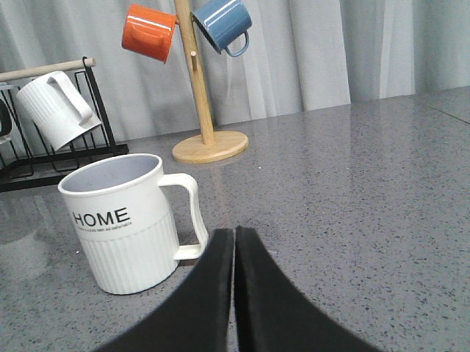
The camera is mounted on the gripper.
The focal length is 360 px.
Planning a pinch grasp on the cup: how wide is it? -> 10.0 cm
